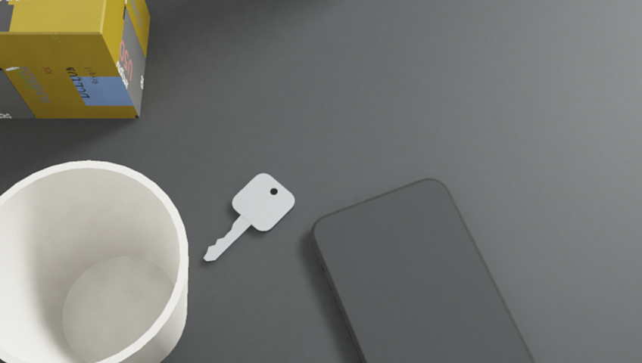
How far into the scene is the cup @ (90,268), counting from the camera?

14.9 in

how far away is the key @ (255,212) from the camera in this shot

15.3 in

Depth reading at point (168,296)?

14.6 in

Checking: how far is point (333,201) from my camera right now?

15.5 in

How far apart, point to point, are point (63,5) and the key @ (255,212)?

5.1 in

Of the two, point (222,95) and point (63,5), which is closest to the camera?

point (63,5)

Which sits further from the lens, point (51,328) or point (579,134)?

point (579,134)

